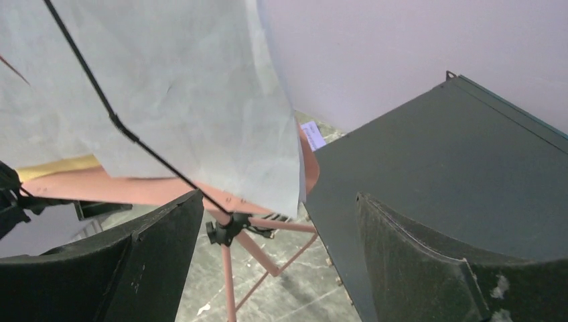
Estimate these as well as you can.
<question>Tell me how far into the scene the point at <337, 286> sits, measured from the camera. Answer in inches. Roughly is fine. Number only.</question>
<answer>23</answer>
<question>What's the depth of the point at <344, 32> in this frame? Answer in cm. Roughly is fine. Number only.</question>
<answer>61</answer>
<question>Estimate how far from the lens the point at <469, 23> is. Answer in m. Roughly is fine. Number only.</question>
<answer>0.42</answer>
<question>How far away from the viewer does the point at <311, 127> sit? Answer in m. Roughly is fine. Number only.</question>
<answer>0.91</answer>
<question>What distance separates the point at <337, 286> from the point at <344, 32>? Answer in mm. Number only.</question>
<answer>528</answer>
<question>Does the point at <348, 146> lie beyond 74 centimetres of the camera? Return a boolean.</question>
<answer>False</answer>
